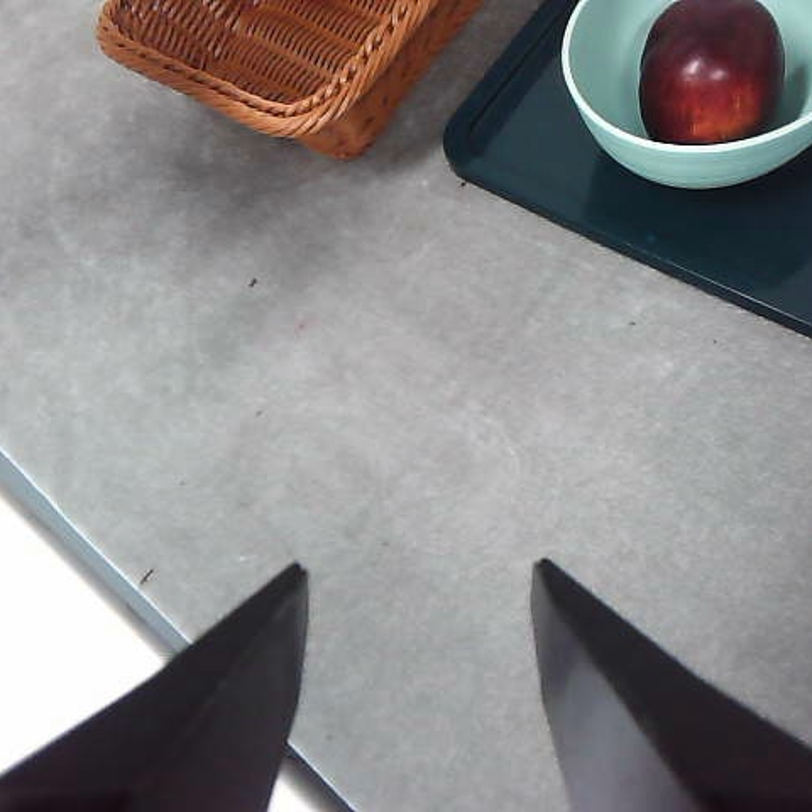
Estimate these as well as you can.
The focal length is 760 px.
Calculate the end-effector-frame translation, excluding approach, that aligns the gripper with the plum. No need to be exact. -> right: 12 centimeters, up: 9 centimeters
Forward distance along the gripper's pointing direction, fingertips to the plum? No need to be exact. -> 23 centimeters
